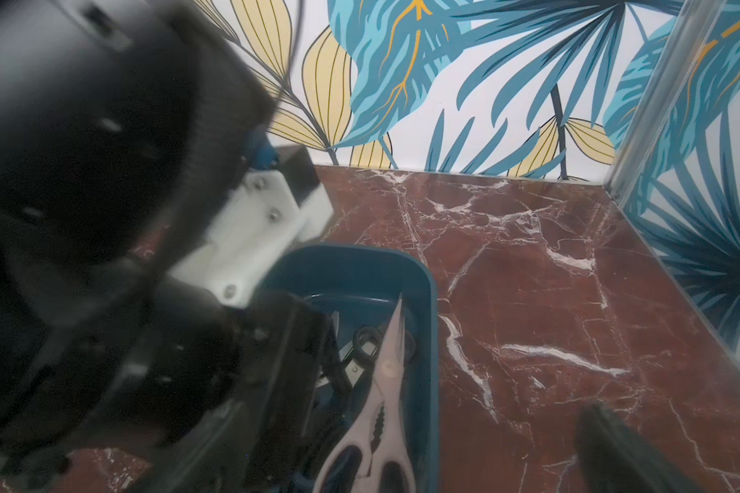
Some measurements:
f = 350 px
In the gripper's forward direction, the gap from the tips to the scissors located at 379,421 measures 4.7 in.
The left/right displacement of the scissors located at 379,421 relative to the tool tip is 1.0 in left.
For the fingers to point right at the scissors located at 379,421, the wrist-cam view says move down.
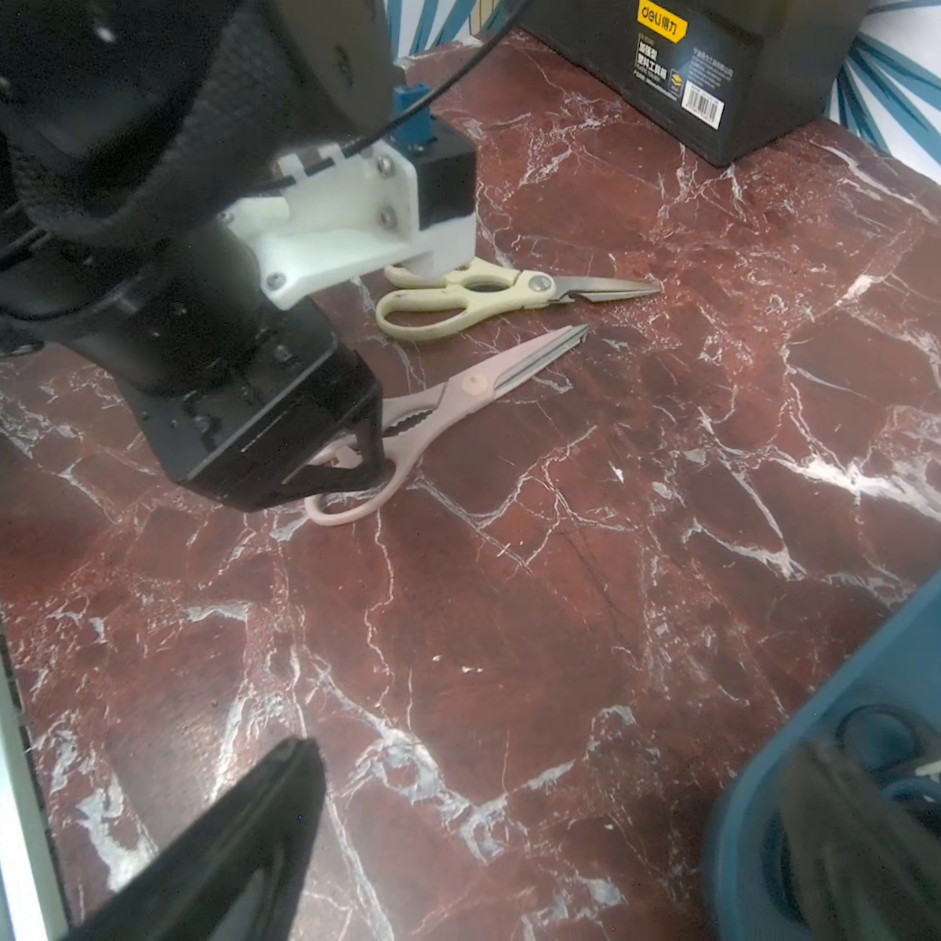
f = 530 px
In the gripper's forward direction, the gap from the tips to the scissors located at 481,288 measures 12.8 in.
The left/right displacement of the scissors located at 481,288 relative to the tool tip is 2.0 in left.
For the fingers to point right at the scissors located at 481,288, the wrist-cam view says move up.
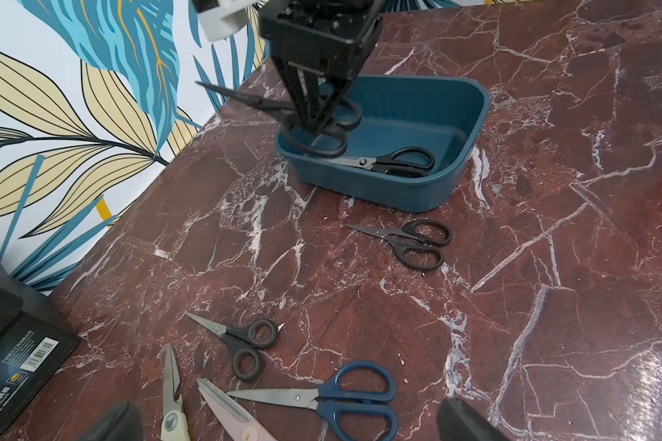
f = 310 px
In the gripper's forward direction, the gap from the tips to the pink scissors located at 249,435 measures 4.7 in.
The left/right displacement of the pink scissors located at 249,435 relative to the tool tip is 1.4 in left.
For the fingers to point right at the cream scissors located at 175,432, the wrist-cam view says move down.
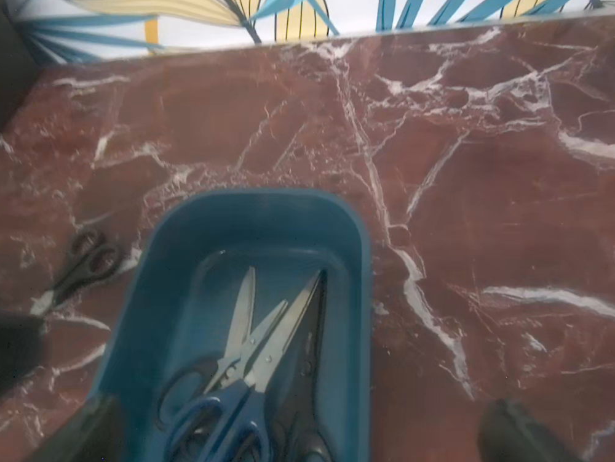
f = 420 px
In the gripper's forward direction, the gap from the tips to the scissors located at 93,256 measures 10.1 in.
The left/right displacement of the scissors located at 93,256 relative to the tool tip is 7.7 in left.
